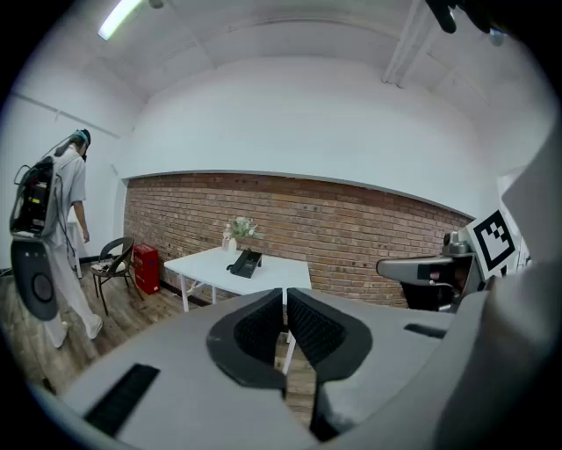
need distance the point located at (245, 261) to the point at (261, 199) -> 59.4 centimeters.
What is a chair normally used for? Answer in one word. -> Sitting
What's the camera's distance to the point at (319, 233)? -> 107.1 centimeters.
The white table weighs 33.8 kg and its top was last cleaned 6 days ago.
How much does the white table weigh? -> 33.8 kg
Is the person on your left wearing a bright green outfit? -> No, the person on the left is wearing white clothes.
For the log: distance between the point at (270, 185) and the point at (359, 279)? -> 113.5 centimeters.
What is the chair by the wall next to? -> The chair is next to a red box-like object on the floor.
